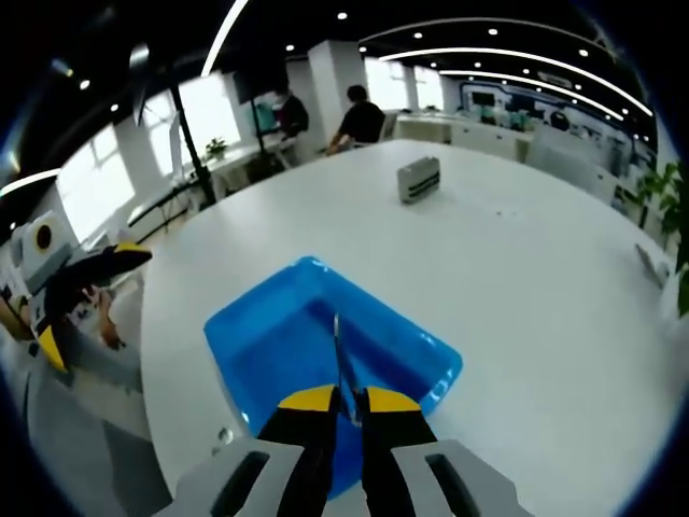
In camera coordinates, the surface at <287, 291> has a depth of 8.5 inches.
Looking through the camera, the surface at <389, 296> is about 9.3 inches away.
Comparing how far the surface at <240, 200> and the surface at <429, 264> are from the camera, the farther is the surface at <240, 200>.
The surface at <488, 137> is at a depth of 65.7 inches.
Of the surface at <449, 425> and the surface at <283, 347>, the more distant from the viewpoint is the surface at <283, 347>.
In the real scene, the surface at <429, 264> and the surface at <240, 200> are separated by 21.5 inches, point to point.
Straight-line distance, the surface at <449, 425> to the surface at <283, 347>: 6.3 inches.
